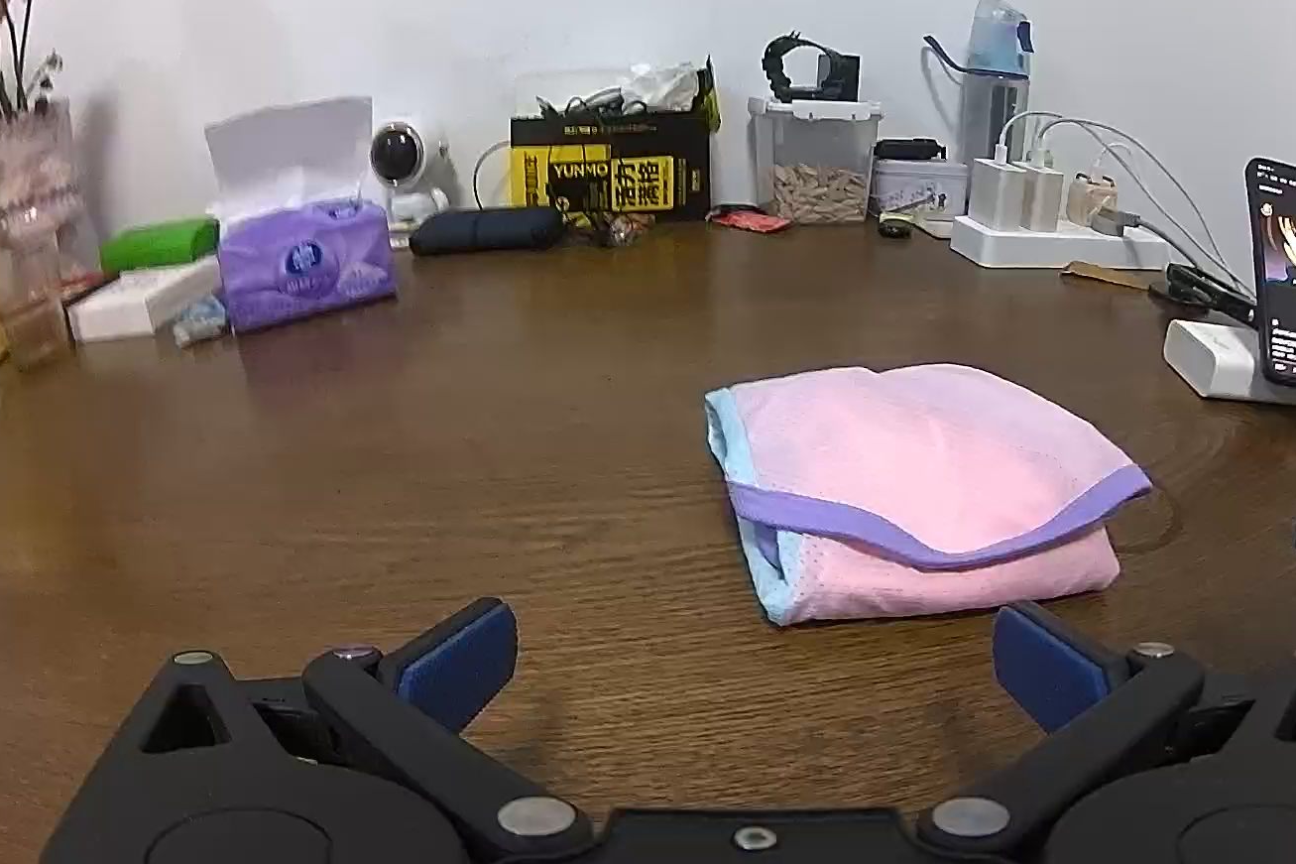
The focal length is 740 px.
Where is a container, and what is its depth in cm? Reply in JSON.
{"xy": [811, 148], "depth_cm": 67.7}
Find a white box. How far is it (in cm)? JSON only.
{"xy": [139, 305], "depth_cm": 44.5}
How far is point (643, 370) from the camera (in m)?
0.40
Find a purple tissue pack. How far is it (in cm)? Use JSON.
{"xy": [288, 264], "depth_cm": 44.2}
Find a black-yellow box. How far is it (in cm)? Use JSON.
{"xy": [579, 161], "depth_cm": 65.3}
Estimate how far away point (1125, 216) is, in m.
0.61
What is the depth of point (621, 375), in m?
0.39
